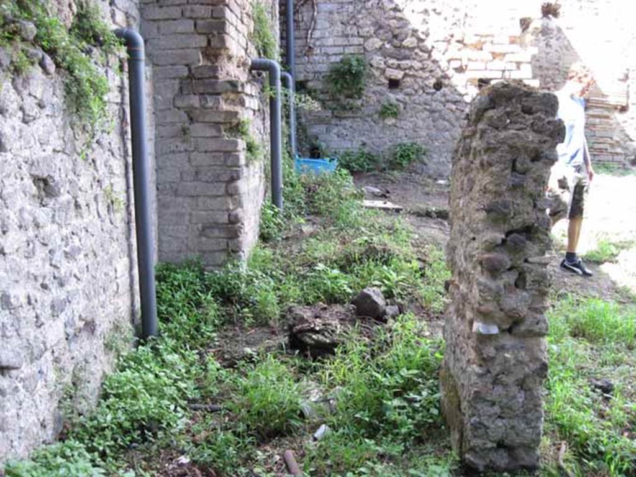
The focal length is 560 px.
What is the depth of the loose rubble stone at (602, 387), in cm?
354.1
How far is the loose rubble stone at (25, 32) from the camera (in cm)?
245.3
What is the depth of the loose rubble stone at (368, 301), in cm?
428.9
